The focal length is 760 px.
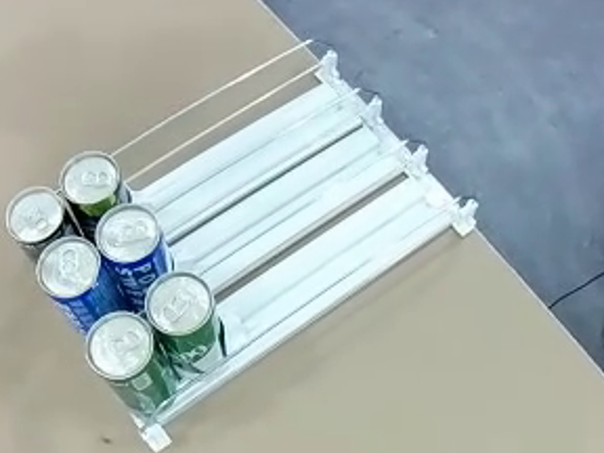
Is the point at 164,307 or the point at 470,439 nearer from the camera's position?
the point at 164,307

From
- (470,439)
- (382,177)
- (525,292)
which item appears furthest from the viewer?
(382,177)

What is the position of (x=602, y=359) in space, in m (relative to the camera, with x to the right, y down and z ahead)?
(0.689, 0.300, 1.615)

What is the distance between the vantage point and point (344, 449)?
0.646 metres

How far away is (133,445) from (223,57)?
17.08 inches

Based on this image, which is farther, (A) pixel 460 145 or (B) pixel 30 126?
(A) pixel 460 145

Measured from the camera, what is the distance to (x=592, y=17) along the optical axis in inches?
81.24

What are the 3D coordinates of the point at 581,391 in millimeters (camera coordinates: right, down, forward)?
(265, 154, 670)

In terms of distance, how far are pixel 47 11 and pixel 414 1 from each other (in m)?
1.383

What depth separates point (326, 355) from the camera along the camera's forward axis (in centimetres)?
68.4

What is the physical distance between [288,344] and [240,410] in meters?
0.075

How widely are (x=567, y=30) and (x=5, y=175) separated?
5.702 ft

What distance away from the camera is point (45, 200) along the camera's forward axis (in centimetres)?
61.3

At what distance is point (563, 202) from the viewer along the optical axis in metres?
1.791

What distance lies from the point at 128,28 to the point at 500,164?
3.936 ft

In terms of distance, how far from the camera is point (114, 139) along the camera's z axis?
78.8 cm

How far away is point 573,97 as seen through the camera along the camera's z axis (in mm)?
1930

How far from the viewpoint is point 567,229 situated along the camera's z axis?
1.761 meters

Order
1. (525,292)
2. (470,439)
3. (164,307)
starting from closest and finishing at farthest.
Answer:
(164,307) < (470,439) < (525,292)

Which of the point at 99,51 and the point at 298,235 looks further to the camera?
the point at 99,51

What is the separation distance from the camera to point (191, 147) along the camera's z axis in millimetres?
783

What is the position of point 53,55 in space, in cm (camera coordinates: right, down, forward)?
(-29.2, -20.3, 84.2)

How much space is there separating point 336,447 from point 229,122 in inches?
14.07
